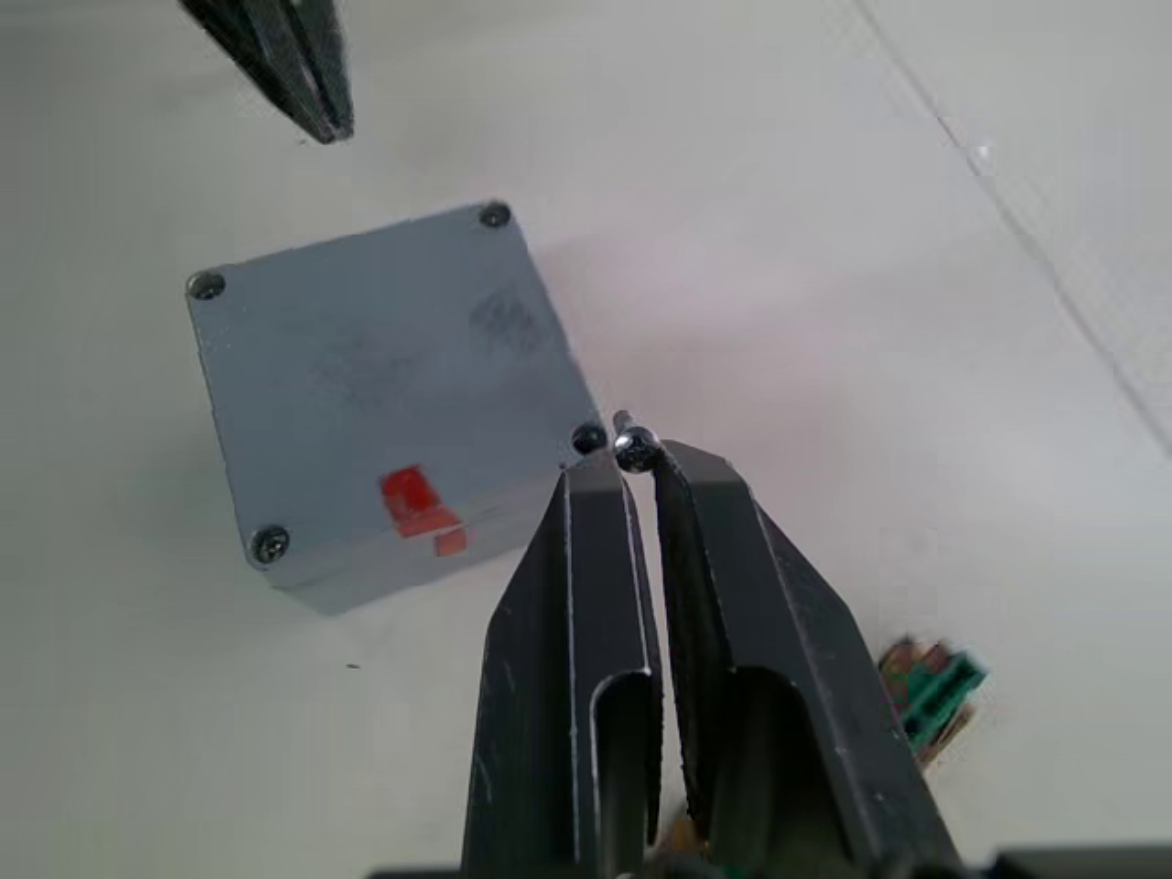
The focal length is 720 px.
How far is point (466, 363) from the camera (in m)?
0.158
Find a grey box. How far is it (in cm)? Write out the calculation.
Location: (400, 398)
Opposite edges: (224, 453), (576, 367)
Size in pixels = sqrt((576 - 224)^2 + (453 - 367)^2) = 362 px
True size: about 7.6 cm
Distance from the camera = focal length * true size / size in pixels = 720 * 7.6 / 362 = 15.1 cm
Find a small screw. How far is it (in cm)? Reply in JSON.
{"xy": [270, 541], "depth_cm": 14.2}
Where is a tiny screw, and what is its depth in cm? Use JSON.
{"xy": [495, 215], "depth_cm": 17.5}
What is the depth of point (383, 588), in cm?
18.1
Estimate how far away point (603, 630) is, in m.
0.064
